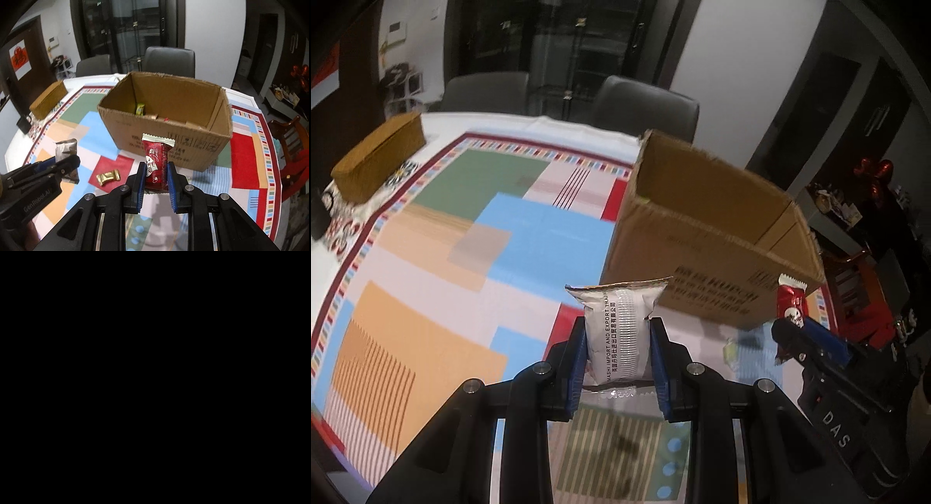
Operator: For this image, is the white packet at (619, 330) less than 20 cm away from the camera?
[A] Yes
[B] No
Robot: [A] Yes
Operator: The spot at (748, 151) and the spot at (601, 378): which is further from the camera?
[A] the spot at (601, 378)
[B] the spot at (748, 151)
Robot: [B] the spot at (748, 151)
Operator: i need the depth for the spot at (662, 362)
[A] 8 cm
[B] 12 cm
Robot: [A] 8 cm
Operator: How far away does the spot at (739, 292) sit from the point where this was shot?
[A] 23 cm
[B] 16 cm
Robot: [A] 23 cm
Operator: Between the spot at (739, 292) and the spot at (599, 356), how far is it?
[A] 10 cm
[B] 19 cm
Robot: [B] 19 cm
Operator: What's the distance to the spot at (599, 356) from the camera position?
[A] 19 cm
[B] 10 cm
Robot: [B] 10 cm
